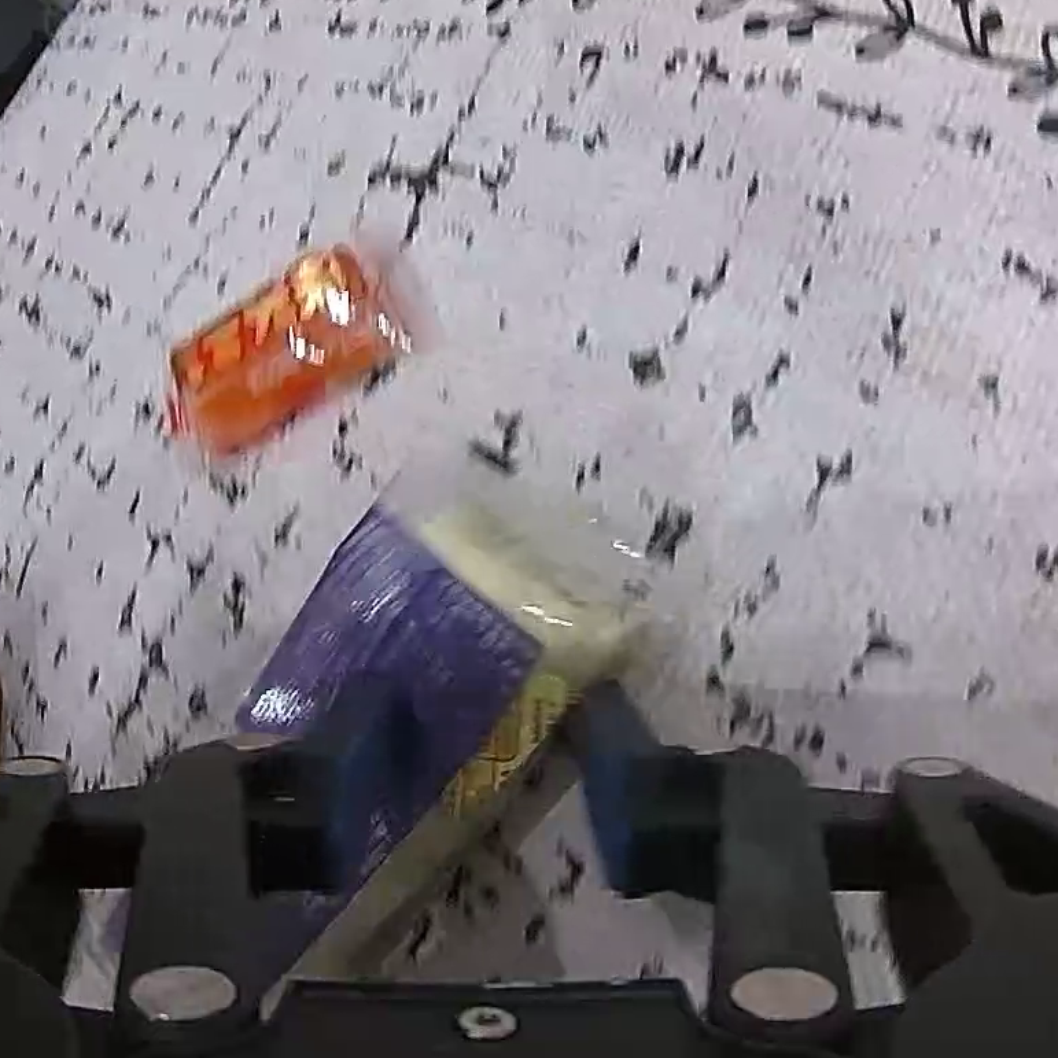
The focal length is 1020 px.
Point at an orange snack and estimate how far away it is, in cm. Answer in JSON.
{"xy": [323, 324], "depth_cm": 21.3}
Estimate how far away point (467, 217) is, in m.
0.22
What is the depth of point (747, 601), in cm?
15.6
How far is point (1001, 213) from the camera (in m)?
0.15
